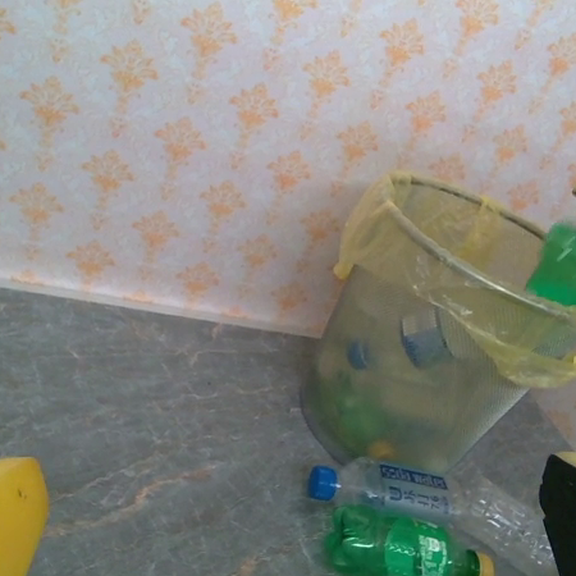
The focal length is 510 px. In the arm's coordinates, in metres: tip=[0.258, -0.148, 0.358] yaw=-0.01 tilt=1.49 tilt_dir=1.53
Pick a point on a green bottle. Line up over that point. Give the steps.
Green bottle: at (572, 260)
Where the gripper would land: below the picture
Gap right in the picture ≈ 0.270 m
Gap up in the picture ≈ 0.327 m
Picture right, in the arm's axes = (cos(yaw), sin(yaw)) = (cos(-0.01), sin(-0.01)) = (1.000, -0.010)
Picture up, in the arm's axes = (-sin(yaw), cos(yaw)) = (0.010, 1.000)
Move = gap right * picture right + gap up * picture up = 0.270 * (1.000, -0.010) + 0.327 * (0.010, 1.000) = (0.273, 0.324) m
New position = tip + move = (0.258, -0.148) + (0.273, 0.324) = (0.531, 0.176) m
Length of the move = sqrt(0.273^2 + 0.324^2) = 0.424 m
Already lined up (within 0.02 m)? 0.424 >= 0.02, so no
